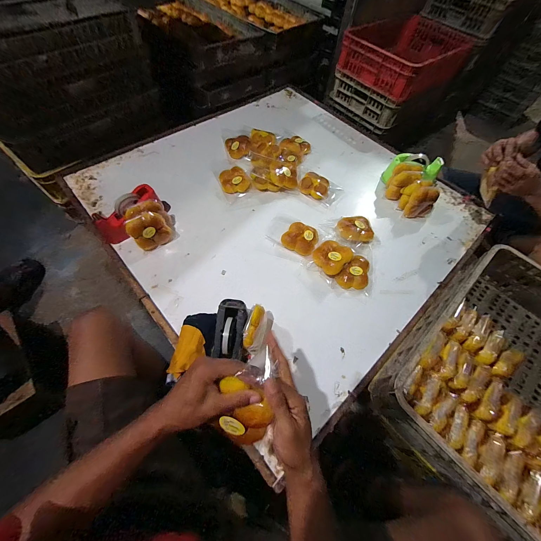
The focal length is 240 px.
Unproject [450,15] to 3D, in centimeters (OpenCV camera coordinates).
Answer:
(92.8, -131.2, 124.3)

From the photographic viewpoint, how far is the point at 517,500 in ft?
1.435

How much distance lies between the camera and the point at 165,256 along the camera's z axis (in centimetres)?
76.5

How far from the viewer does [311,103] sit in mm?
1227

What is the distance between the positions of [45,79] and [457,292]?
4.570 feet

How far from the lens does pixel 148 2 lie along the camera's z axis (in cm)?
107.6

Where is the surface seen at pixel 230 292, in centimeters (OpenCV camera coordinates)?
(-12.0, 6.6, 72.6)

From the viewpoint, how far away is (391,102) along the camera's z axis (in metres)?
1.134

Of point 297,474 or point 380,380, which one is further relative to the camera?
point 380,380

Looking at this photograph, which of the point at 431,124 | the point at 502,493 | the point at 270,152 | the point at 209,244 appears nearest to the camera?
the point at 502,493

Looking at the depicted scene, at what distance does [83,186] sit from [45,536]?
0.956 m

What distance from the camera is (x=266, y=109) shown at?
1173 millimetres

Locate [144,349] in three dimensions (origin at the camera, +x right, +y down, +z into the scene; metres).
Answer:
(-0.292, 0.183, 0.560)

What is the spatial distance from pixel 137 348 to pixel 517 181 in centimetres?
108.7

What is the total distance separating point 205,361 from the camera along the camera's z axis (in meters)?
0.336

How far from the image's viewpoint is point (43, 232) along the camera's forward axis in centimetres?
111.2

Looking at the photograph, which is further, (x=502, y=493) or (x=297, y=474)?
(x=502, y=493)

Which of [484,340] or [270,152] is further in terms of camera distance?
[270,152]

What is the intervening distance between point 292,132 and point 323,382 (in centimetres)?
102.1

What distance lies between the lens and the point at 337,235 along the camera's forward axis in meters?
0.806

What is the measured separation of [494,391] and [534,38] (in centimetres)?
224.6

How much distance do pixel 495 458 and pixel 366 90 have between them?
56.73 inches

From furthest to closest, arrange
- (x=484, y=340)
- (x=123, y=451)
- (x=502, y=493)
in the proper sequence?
1. (x=484, y=340)
2. (x=502, y=493)
3. (x=123, y=451)
